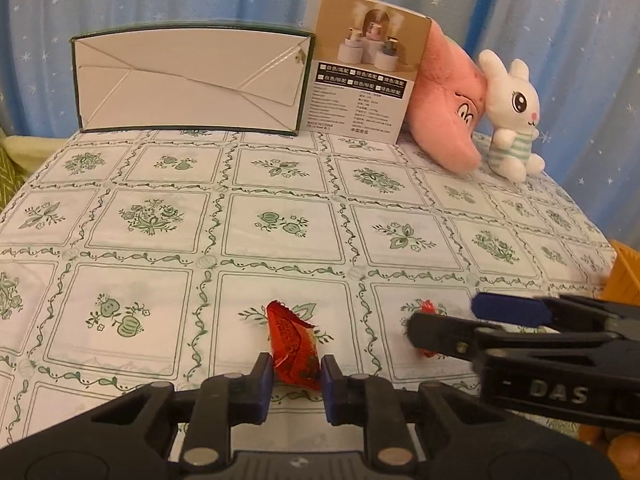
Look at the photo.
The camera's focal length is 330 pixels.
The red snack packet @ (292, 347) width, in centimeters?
2.1cm
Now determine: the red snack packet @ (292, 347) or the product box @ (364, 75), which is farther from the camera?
the product box
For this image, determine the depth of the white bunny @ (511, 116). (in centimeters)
33.8cm
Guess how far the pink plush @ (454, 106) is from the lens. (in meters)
0.353m
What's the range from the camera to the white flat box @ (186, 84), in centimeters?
29.9cm
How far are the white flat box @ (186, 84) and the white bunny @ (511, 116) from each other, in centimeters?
40.9cm
